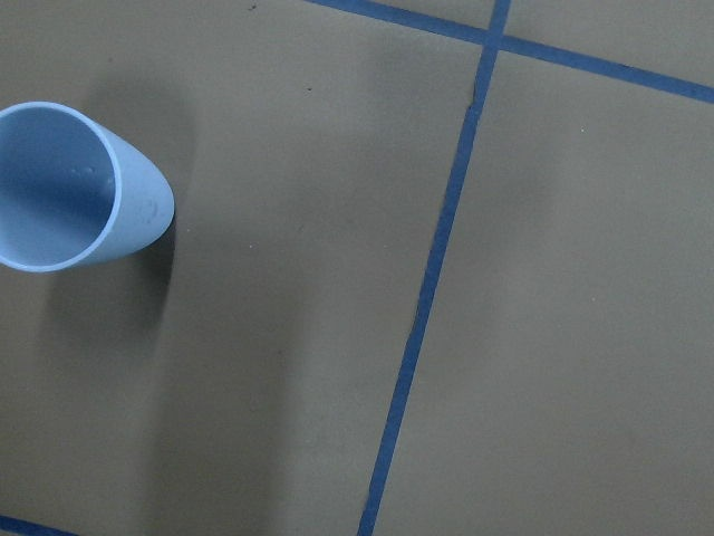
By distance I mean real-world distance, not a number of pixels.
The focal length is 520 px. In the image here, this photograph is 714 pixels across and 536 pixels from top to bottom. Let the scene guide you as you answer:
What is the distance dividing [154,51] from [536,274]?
293 mm

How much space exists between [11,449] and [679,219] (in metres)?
0.48

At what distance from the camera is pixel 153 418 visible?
350 millimetres

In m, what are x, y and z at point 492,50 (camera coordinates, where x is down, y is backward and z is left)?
(-0.142, -0.339, -0.088)

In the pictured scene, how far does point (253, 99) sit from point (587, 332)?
0.889 feet

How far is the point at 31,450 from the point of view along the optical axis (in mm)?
351

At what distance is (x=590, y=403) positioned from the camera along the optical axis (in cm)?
34.8

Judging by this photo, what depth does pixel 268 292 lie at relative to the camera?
0.35 m

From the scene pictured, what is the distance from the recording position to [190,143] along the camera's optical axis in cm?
34.2

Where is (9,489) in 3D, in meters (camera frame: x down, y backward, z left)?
(0.153, -0.352, 0.239)

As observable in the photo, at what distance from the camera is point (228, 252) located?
0.34 m

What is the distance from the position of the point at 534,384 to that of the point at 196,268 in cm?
24.0

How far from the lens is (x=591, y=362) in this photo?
34.7 cm

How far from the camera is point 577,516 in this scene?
1.153 ft

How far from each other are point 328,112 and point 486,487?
27.4cm

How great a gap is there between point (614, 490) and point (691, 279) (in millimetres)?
152

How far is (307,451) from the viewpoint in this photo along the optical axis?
1.149 feet

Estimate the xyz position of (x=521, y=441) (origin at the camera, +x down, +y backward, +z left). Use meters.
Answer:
(0.119, -0.349, -0.111)
